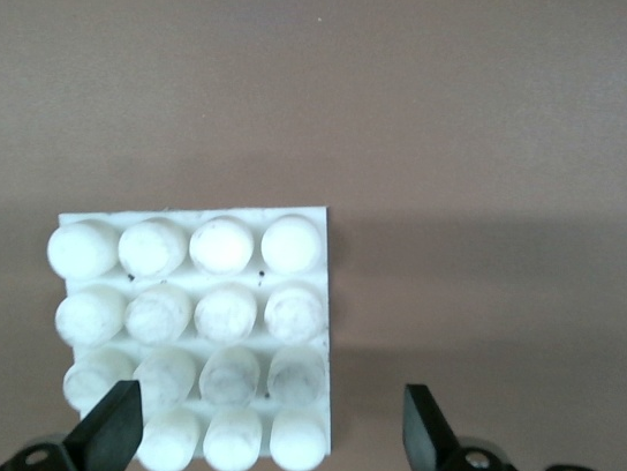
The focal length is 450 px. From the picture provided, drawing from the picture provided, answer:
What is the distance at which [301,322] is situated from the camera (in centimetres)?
20.0

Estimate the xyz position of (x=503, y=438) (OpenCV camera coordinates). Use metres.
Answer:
(0.097, 0.104, 0.230)

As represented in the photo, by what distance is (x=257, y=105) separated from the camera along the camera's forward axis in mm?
206

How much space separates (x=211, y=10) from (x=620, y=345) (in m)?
0.26

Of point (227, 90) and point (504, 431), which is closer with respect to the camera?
point (227, 90)

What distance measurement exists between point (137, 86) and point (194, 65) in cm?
2.8

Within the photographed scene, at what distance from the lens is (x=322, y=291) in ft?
0.70

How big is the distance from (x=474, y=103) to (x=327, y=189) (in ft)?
0.26

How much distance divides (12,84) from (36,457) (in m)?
0.18

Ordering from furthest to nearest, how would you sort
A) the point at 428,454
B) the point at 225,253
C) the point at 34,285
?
the point at 34,285, the point at 225,253, the point at 428,454

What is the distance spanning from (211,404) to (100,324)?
0.206 feet

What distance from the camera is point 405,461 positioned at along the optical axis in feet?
0.76

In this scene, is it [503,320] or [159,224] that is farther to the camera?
[503,320]

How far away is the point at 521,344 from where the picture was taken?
0.22 meters

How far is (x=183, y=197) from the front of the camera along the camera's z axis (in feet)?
0.70

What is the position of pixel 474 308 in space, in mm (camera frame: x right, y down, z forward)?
(79, 36, 221)

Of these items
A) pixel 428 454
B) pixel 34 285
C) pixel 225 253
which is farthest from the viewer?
pixel 34 285

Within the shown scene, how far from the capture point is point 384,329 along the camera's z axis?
22.3 centimetres

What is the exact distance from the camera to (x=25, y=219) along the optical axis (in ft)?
0.70

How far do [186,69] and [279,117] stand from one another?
48 millimetres

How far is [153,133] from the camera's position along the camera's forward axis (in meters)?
0.21

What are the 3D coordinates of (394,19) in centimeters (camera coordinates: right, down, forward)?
(3.7, -9.8, 20.1)

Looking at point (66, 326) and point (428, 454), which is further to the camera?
point (66, 326)
